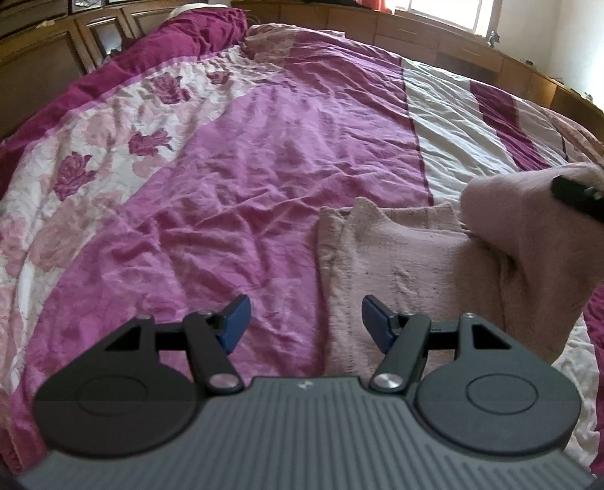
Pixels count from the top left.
the dusty-pink knitted garment near (408, 264) depth estimate: 11.5 in
nearer of the bedspread near (245, 169) and the dark magenta pillow near (204, 29): the bedspread
further back: the spot at pixel (78, 152) or the spot at pixel (366, 336): the spot at pixel (78, 152)
real distance the dusty-pink knitted garment near (408, 264) to the bedspread near (245, 169): 10.5 in
